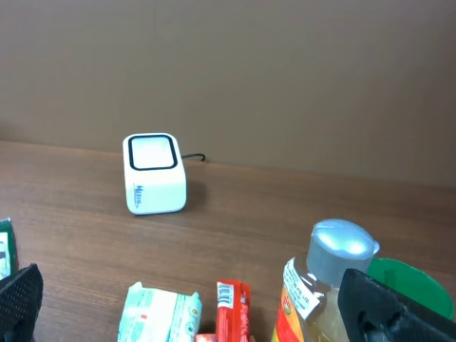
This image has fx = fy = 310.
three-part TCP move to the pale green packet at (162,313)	left by 2 centimetres, down by 15 centimetres, forward by 12 centimetres
